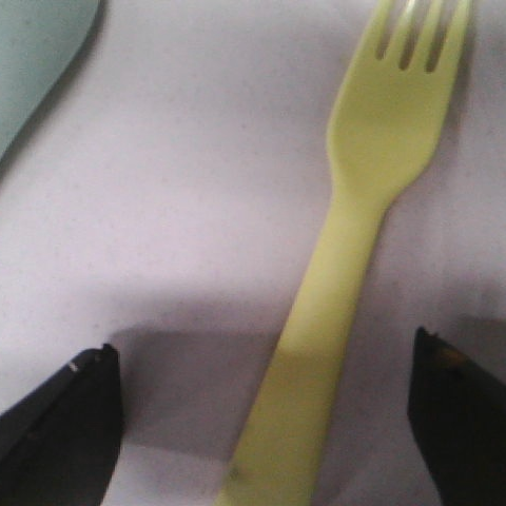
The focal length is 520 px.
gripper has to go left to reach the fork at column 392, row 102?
Nope.
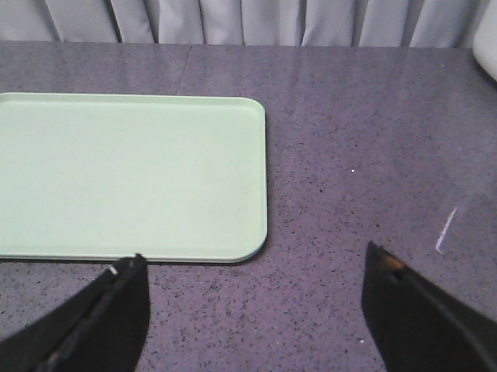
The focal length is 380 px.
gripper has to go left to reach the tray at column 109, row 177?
Yep.
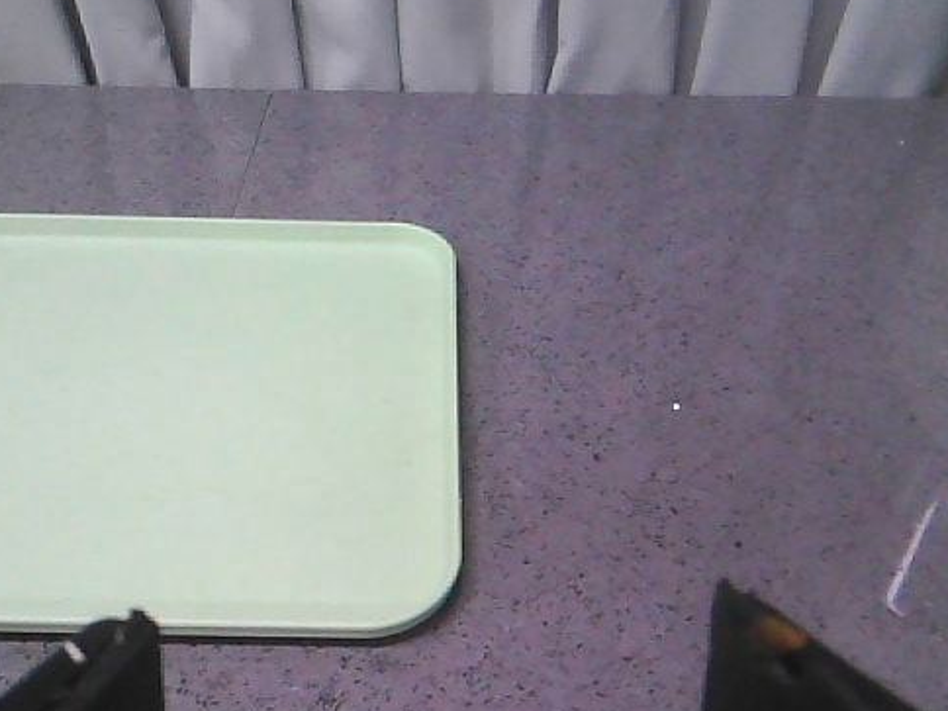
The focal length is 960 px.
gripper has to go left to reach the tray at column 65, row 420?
Yep.
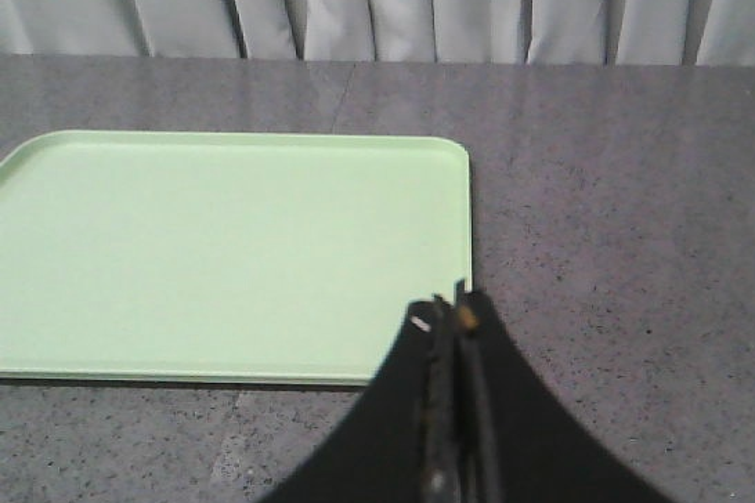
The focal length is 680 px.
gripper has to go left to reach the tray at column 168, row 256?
Yep.
